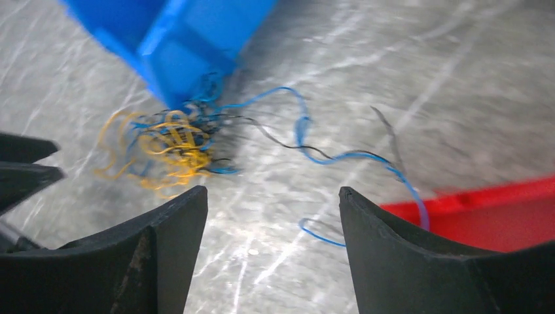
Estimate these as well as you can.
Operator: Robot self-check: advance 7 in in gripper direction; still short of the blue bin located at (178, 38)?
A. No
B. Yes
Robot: A
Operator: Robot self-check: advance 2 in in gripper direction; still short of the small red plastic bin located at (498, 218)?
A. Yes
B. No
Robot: B
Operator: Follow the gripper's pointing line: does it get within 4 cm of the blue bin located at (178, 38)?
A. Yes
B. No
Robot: B
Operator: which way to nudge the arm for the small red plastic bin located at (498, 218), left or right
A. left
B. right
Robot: B
